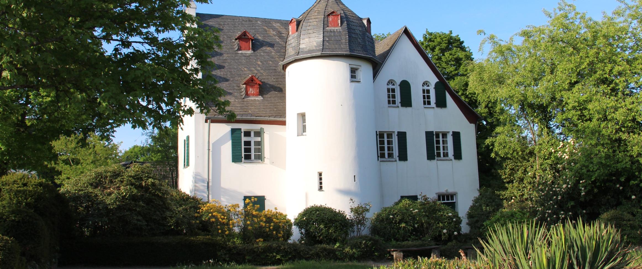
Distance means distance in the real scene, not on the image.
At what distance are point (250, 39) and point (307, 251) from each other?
11893 mm

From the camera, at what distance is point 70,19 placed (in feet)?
35.8

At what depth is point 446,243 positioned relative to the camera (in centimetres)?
1850

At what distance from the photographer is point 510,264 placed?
693 centimetres

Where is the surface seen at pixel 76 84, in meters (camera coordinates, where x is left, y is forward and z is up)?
(5.25, 11.29, 1.07)

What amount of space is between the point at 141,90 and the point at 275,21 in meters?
15.9

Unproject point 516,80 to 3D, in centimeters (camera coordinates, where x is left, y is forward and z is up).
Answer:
(-821, 2200, 226)

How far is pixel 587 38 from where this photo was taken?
1989 cm

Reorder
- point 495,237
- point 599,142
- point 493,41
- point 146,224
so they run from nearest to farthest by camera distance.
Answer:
point 495,237
point 146,224
point 599,142
point 493,41

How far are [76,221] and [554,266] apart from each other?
1206cm

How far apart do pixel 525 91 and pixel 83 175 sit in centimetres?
1727

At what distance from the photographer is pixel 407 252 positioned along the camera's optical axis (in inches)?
646

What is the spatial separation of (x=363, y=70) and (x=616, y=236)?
14003 millimetres

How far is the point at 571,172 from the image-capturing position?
1909 centimetres

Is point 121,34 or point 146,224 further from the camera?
point 146,224

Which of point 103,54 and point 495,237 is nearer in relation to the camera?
point 495,237

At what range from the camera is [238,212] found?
1677cm

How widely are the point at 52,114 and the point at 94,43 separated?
15.2 feet

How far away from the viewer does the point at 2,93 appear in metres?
14.2

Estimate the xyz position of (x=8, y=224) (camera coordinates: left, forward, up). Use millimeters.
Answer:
(5970, 10031, -1709)

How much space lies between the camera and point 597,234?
7039 mm

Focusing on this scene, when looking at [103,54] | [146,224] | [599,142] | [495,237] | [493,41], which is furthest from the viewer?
[493,41]

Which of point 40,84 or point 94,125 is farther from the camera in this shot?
point 94,125
